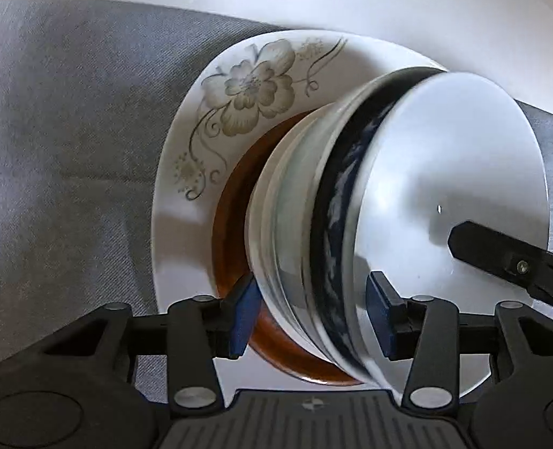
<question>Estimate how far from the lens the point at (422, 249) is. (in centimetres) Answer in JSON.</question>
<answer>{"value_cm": 16.3}</answer>
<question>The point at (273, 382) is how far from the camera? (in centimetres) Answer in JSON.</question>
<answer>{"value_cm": 19.9}</answer>
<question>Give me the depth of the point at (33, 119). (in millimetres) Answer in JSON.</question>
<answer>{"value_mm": 183}</answer>
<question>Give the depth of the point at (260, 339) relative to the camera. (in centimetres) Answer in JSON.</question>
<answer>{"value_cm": 18.9}</answer>
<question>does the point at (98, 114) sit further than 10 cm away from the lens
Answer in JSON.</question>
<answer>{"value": true}</answer>
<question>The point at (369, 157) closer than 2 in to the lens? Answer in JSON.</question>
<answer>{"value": false}</answer>
